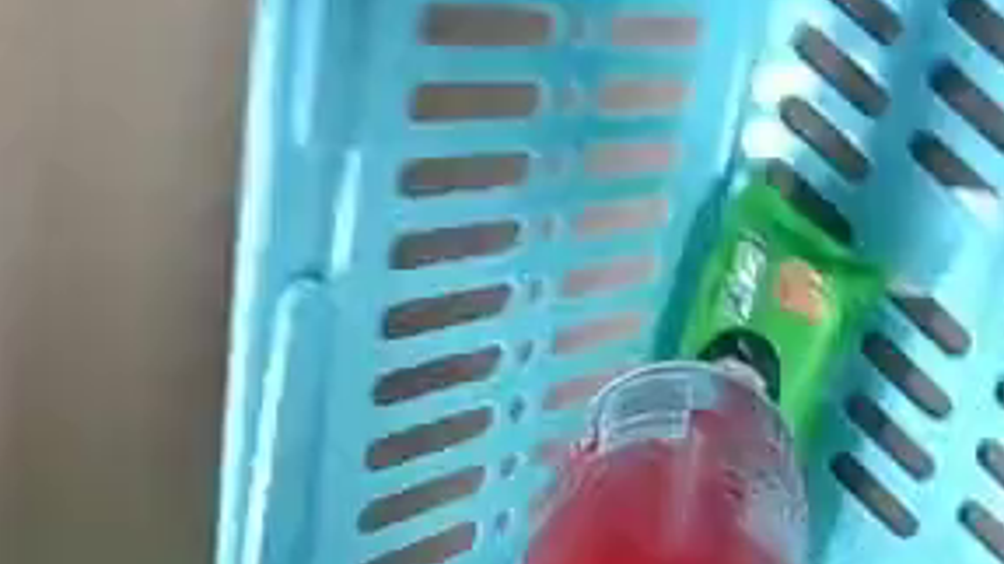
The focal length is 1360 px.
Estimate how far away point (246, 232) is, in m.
0.318
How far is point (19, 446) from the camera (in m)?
0.677
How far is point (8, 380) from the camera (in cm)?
66.8
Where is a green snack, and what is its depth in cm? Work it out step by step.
Location: (785, 296)
Opposite edges: (704, 274), (848, 346)
Apparent span = sqrt((848 - 704)^2 + (346 - 274)^2) = 161 px
Physical span: about 5.2 cm
Distance from the camera = focal length * physical span / apparent span = 1360 * 5.2 / 161 = 43.9 cm
